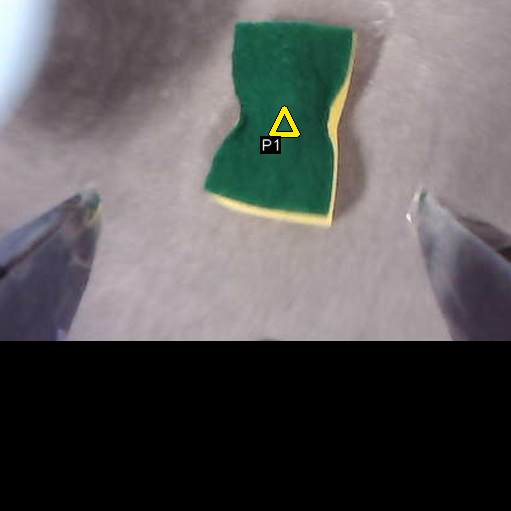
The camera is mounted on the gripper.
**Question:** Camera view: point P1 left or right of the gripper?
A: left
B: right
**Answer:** B

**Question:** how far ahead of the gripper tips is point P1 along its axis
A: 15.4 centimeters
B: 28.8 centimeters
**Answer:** A

